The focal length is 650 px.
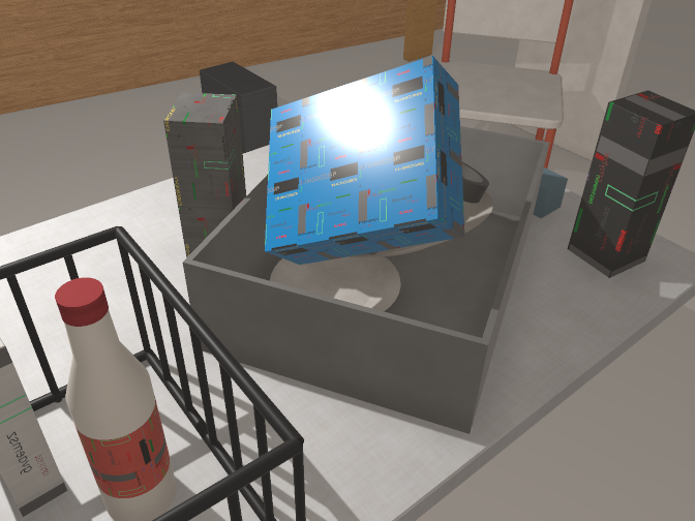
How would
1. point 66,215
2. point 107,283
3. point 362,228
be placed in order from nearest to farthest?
point 362,228 < point 107,283 < point 66,215

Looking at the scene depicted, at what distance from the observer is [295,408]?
0.645 metres

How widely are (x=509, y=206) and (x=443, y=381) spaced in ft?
1.299

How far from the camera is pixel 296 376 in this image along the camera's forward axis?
67.2 cm

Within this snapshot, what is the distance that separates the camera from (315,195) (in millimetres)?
632

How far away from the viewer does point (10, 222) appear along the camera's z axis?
229.4 centimetres

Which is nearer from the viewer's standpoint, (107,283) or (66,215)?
(107,283)

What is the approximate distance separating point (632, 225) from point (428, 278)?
0.249 metres

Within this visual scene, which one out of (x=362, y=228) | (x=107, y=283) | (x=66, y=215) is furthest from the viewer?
(x=66, y=215)

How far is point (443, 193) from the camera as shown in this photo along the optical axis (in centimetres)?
56.9

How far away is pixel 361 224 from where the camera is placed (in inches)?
23.40

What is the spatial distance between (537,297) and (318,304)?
31.8cm

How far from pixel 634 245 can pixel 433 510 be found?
87.6 centimetres

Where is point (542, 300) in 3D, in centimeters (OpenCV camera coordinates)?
(23.5, 4.8, 78.2)

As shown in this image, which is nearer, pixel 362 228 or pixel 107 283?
pixel 362 228

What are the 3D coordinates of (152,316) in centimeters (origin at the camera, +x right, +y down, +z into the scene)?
(-18.0, 5.2, 60.3)

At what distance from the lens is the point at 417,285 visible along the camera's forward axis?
31.27 inches

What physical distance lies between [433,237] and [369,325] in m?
0.101

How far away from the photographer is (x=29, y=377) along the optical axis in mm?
671

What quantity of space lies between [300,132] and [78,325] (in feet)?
1.051

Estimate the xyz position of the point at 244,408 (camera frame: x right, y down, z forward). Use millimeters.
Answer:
(-102, 147, 644)

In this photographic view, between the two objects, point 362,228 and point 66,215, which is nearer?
point 362,228

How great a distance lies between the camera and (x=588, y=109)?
263.5 centimetres
